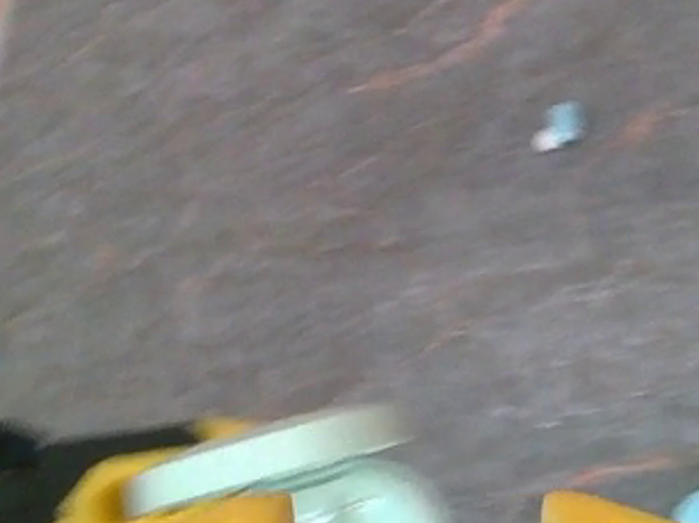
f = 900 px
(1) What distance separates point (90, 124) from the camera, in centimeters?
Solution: 68 cm
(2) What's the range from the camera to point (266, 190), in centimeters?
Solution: 58 cm
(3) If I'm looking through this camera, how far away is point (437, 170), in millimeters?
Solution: 514 mm
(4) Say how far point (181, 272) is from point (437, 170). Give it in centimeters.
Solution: 19 cm
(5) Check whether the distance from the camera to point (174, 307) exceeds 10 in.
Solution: yes
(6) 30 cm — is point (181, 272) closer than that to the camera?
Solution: no
